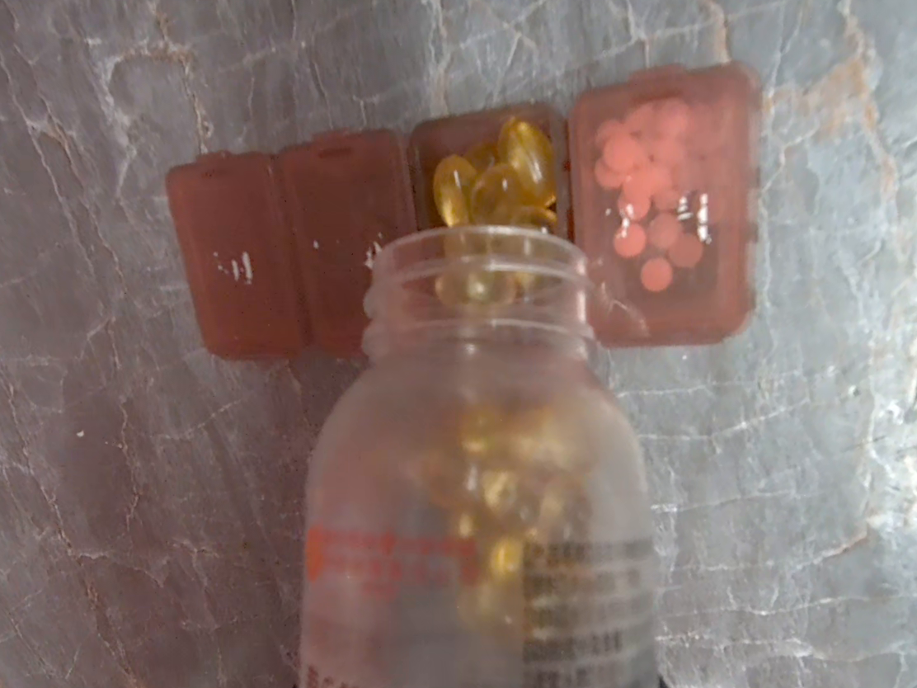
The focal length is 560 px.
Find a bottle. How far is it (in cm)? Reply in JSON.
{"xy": [478, 649], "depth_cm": 5.9}
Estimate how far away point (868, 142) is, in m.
0.10
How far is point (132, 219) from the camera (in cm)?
15.3
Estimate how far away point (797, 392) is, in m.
0.11
